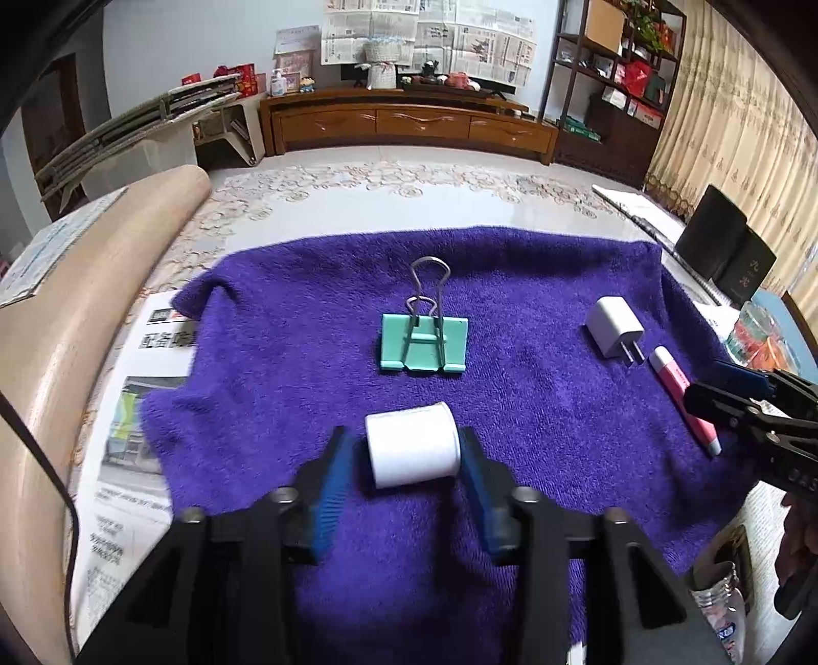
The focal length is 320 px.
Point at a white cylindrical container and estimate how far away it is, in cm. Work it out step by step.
Pixel: (413, 444)
Endpoints: (369, 453), (458, 437)
Span in pixels = sqrt((458 - 369)^2 + (453 - 437)^2) = 90 px
True span: about 3.2 cm
Distance = focal length * true span / span in pixels = 320 * 3.2 / 90 = 11.4 cm
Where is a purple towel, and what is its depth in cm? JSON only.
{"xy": [407, 587], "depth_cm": 9.6}
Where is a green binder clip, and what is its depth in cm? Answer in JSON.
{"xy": [430, 342], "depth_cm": 15.0}
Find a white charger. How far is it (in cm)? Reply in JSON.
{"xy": [612, 322], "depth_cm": 15.5}
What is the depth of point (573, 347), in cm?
17.0
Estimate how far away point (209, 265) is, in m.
0.209
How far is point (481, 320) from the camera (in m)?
0.177
